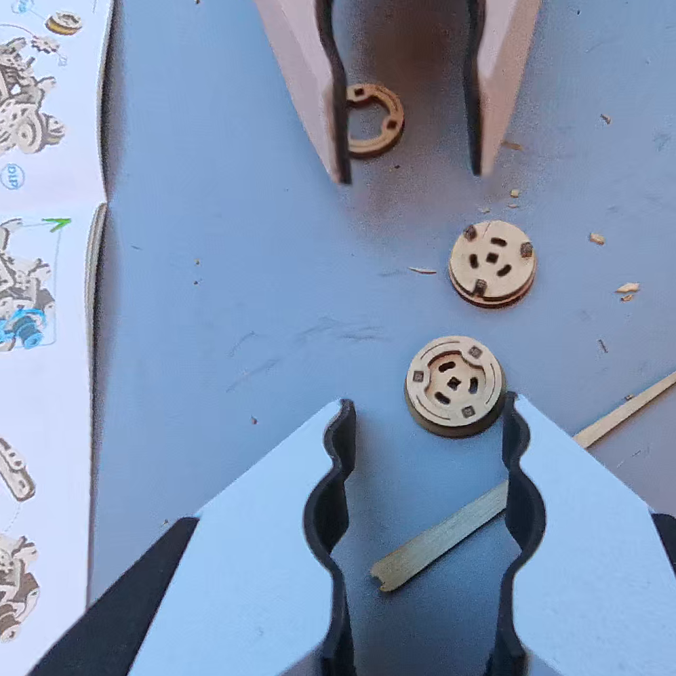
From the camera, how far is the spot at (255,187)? 8 in
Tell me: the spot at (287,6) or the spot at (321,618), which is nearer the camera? the spot at (321,618)
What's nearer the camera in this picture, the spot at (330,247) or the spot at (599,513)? the spot at (599,513)
